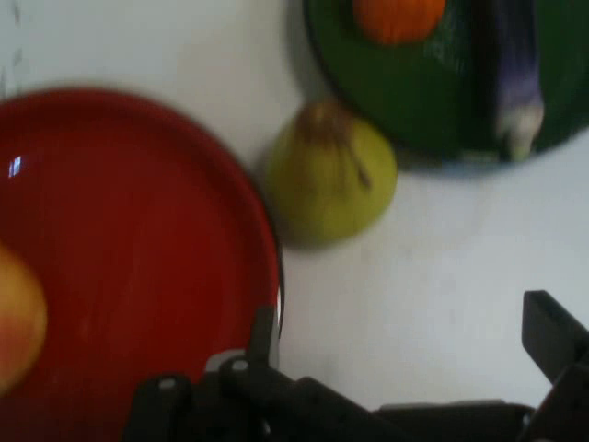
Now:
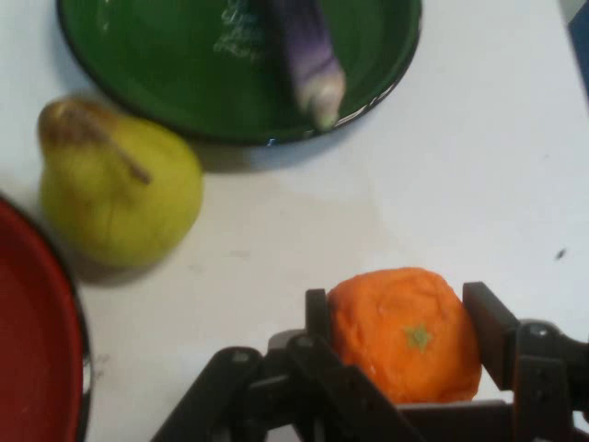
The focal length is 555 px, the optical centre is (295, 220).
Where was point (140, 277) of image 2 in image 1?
[321, 245]
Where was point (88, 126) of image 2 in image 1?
[336, 132]
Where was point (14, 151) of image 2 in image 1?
[240, 113]
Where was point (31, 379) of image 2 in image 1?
[228, 306]
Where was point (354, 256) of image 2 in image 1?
[506, 273]
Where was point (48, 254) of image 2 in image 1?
[265, 215]
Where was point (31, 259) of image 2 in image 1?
[250, 214]
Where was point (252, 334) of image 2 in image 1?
[403, 317]
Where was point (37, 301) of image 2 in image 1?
[244, 247]
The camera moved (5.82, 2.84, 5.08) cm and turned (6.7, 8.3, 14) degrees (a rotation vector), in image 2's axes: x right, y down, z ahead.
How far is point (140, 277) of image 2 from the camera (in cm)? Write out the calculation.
In image 1: (321, 245)
Lens distortion: small
With the camera's turn undone = (321, 245) rotated by (-6.7, -8.3, -14) degrees = (254, 313)
Shift in x = 254 − 140 = 114 px
Pixels from centre = 254 − 295 = -41 px
Depth = (focal length × move right − pixels from centre × move ahead) / shift = (555 × 5.82 − (-41) × 5.08) / 114 = (3230.1 − (-208.28)) / 114 = 3438.38 / 114 = 30.2 cm
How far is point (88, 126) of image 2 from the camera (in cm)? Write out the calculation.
In image 1: (336, 132)
Lens distortion: small
With the camera's turn undone = (336, 132) rotated by (-6.7, -8.3, -14) degrees = (242, 200)
Shift in x = 242 − 88 = 154 px
Pixels from centre = 242 − 295 = -53 px
Depth = (focal length × move right − pixels from centre × move ahead) / shift = (555 × 5.82 − (-53) × 5.08) / 154 = (3230.1 − (-269.24)) / 154 = 3499.34 / 154 = 22.7 cm
